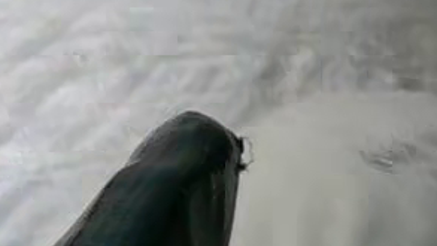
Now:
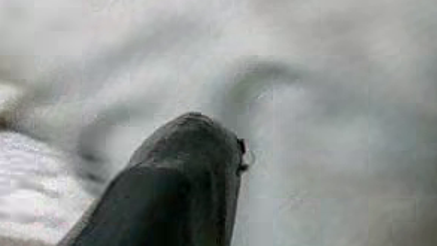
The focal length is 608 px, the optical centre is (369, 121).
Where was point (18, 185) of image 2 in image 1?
out of view
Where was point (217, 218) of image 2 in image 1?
on the gripper
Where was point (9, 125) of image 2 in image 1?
out of view
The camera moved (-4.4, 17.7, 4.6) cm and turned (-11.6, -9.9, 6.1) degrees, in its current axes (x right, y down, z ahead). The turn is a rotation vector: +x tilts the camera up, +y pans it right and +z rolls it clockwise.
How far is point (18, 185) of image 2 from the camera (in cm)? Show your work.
In image 1: out of view, so can't triangulate
Depth by eye ≈ 35.5 cm
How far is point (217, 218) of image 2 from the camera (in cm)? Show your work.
In image 1: it moves with the camera, so can't triangulate
Depth by eye ≈ 8.9 cm
